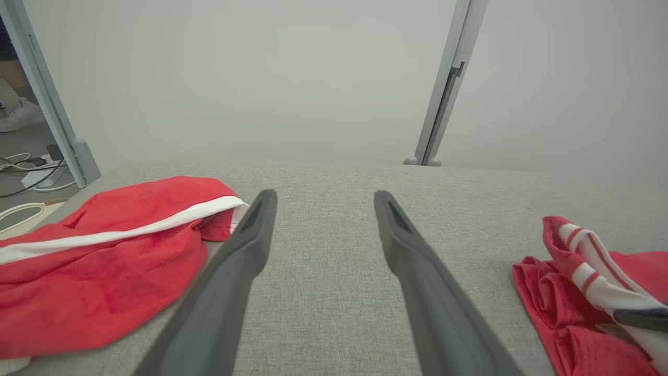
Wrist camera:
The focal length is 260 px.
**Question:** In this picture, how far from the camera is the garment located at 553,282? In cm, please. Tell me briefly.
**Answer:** Depth: 19.8cm.

